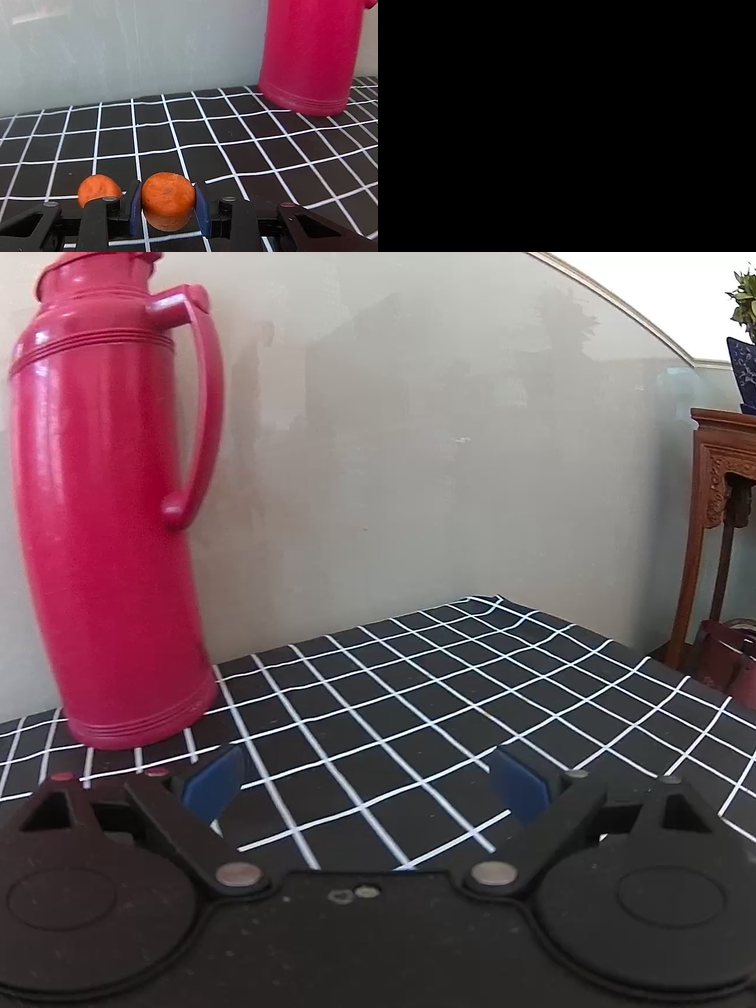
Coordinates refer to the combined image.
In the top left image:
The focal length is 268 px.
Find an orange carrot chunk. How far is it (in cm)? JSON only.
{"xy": [168, 204], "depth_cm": 11.8}
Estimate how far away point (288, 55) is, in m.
0.290
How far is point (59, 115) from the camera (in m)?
0.308
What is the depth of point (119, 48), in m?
0.342
